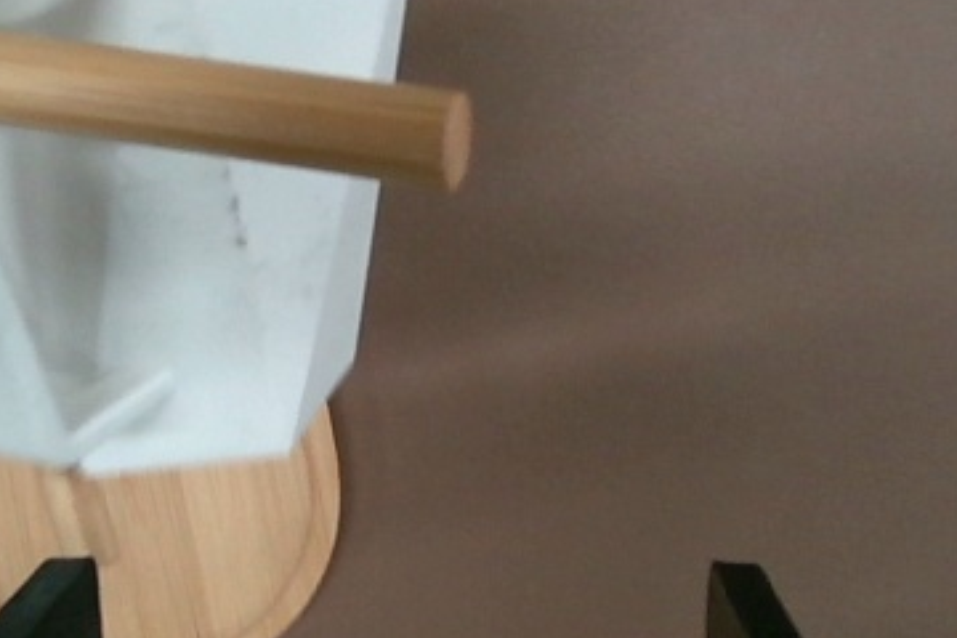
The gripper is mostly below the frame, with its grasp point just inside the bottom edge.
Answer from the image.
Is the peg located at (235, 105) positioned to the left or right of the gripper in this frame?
Left
